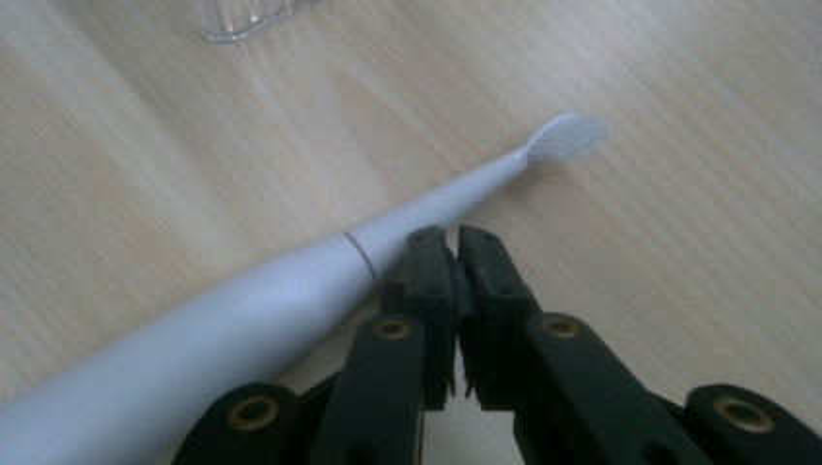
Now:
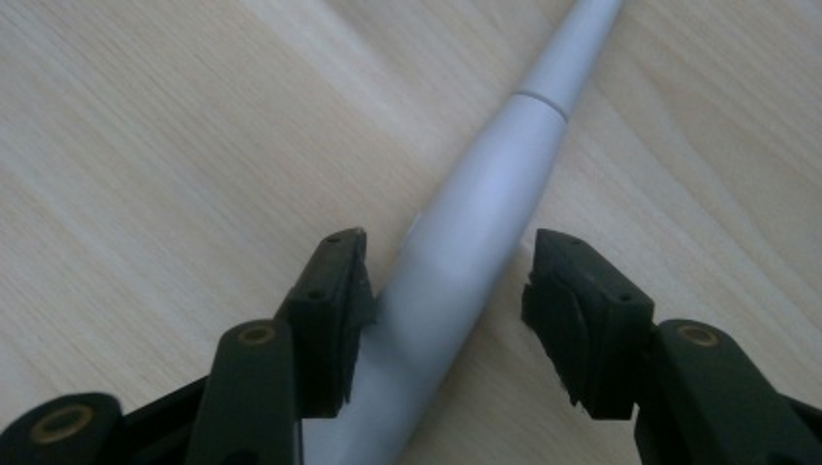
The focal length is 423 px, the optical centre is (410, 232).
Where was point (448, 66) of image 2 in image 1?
[253, 168]
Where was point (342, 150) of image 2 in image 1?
[111, 236]
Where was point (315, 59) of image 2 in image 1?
[105, 138]
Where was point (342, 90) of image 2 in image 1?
[129, 173]
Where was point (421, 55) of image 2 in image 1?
[226, 153]
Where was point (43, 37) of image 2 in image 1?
out of view
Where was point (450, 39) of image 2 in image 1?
[259, 143]
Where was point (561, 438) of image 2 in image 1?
out of view
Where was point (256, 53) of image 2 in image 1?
[35, 121]
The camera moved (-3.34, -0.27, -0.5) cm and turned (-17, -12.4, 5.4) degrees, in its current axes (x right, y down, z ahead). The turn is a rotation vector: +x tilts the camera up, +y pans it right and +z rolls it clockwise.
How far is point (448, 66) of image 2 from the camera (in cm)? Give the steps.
Match in image 1: (253, 168)
Lens distortion: small
With the camera's turn undone = (253, 168) rotated by (17, 12.4, -5.4) degrees = (331, 49)
Shift in x = 331 - 448 = -117 px
Pixels from centre = 331 - 410 = -79 px
Depth = (focal length * move right - pixels from centre * move ahead) / shift = (423 * (-3.34) - (-79) * (-0.5)) / (-117) = (-1412.82 - 39.5) / (-117) = -1452.32 / (-117) = 12.4 cm
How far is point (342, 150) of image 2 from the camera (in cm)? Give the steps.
Match in image 1: (111, 236)
Lens distortion: small
With the camera's turn undone = (111, 236) rotated by (17, 12.4, -5.4) degrees = (221, 136)
Shift in x = 221 - 342 = -121 px
Pixels from centre = 221 - 410 = -189 px
Depth = (focal length * move right - pixels from centre * move ahead) / shift = (423 * (-3.34) - (-189) * (-0.5)) / (-121) = (-1412.82 - 94.5) / (-121) = -1507.32 / (-121) = 12.5 cm
